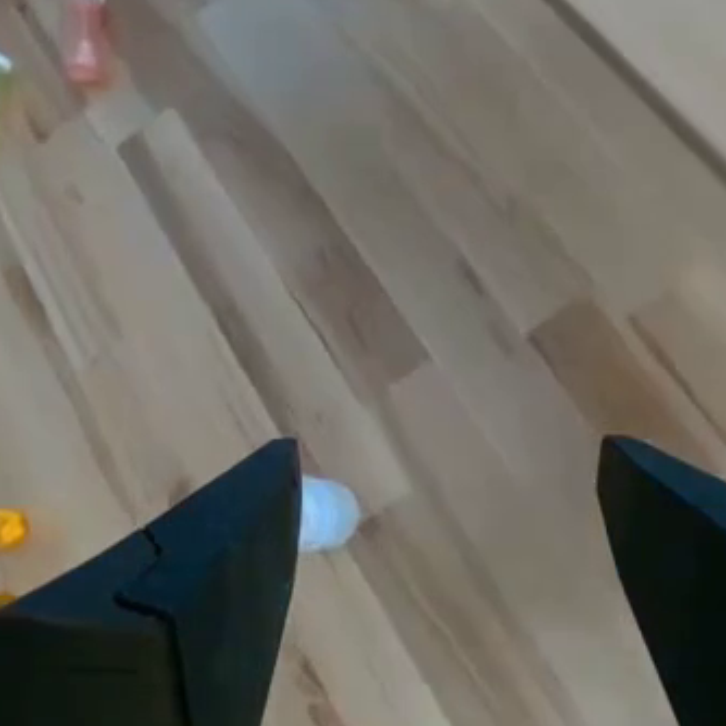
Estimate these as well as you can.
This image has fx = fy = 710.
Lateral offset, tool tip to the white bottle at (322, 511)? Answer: Left: 4.3cm
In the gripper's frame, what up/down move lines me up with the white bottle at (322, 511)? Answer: Down: 13.3cm
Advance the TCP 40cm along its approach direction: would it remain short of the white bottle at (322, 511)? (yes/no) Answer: No
